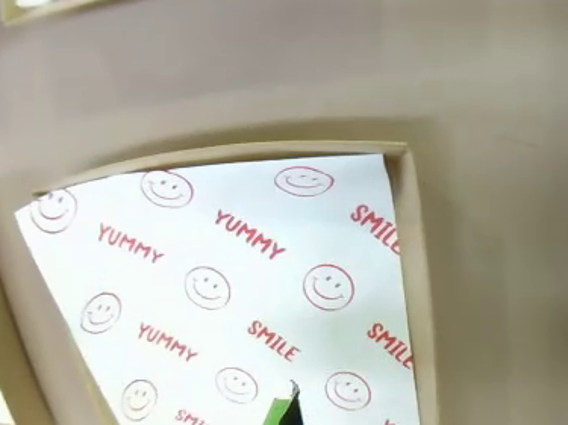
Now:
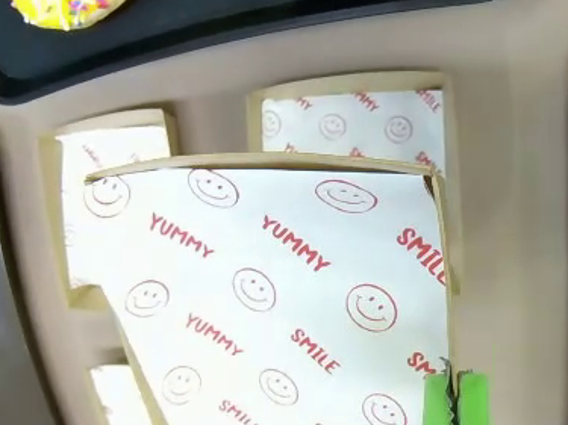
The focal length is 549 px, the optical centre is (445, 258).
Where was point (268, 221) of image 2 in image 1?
moved
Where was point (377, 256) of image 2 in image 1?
moved
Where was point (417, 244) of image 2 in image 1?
moved
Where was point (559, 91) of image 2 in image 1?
out of view
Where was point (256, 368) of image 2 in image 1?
moved
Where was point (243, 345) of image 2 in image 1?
moved
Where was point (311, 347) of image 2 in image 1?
moved
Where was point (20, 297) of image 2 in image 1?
out of view
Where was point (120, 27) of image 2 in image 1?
out of view
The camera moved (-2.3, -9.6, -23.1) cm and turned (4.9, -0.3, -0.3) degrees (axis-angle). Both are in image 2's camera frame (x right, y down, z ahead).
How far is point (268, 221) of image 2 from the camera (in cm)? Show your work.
Match in image 1: it moved, so can't triangulate
Depth by eye ≈ 14.8 cm
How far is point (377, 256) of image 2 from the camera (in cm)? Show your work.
Match in image 1: it moved, so can't triangulate
Depth by eye ≈ 14.9 cm
